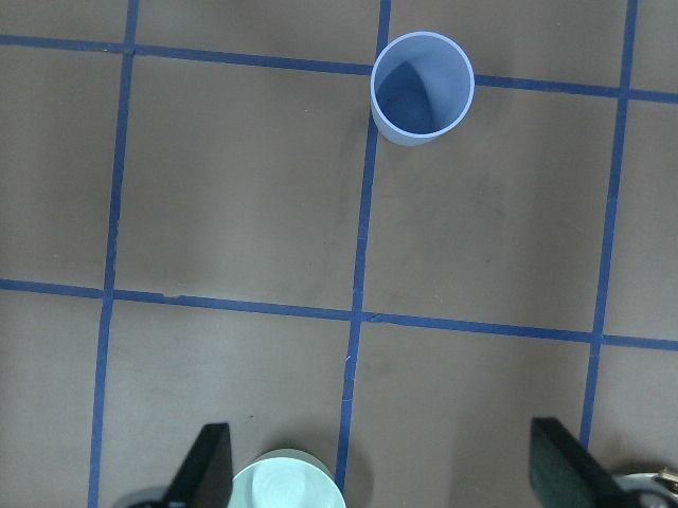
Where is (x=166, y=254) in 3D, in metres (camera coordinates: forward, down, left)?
(0.479, 0.004, 0.175)

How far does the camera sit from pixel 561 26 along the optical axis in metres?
0.466

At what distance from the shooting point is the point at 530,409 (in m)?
0.482

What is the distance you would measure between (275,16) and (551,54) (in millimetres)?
266

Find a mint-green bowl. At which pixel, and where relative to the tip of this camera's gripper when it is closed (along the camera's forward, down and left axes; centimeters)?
[284,483], offset (32.6, 17.1, 7.1)

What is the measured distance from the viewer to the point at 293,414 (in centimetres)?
48.4

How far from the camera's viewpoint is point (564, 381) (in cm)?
48.1

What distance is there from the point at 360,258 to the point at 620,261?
25.2 centimetres

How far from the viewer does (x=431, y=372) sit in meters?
0.481

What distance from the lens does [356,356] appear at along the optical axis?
48.2cm

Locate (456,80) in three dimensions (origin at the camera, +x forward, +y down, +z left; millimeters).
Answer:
(392, -136, -89)

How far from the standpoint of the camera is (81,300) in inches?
18.97

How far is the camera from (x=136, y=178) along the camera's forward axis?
47.6 cm

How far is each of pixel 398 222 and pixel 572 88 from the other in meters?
0.210

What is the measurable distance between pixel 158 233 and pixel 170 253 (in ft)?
0.074
